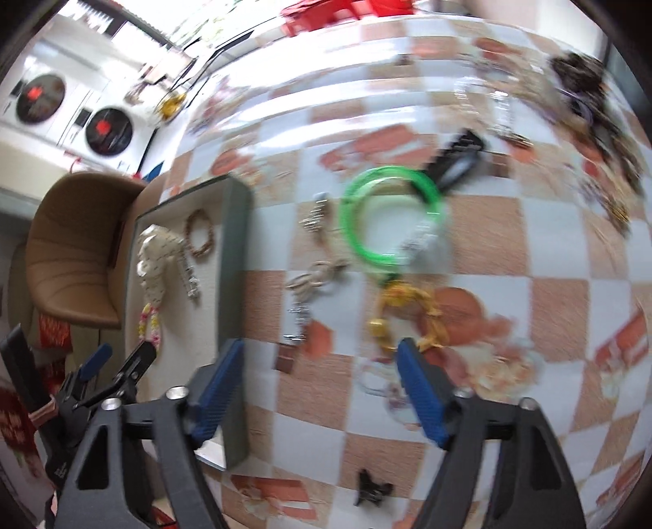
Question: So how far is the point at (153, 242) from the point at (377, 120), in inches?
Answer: I get 10.5 in.

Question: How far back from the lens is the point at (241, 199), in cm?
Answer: 22.9 cm, roughly.

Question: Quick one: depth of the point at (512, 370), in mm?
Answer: The camera is 130 mm from the point at (512, 370).

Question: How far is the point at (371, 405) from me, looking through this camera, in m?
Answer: The point at (371, 405) sits about 0.167 m away.

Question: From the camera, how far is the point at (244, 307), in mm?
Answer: The point at (244, 307) sits about 226 mm away.

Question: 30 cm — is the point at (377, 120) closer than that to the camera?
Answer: yes

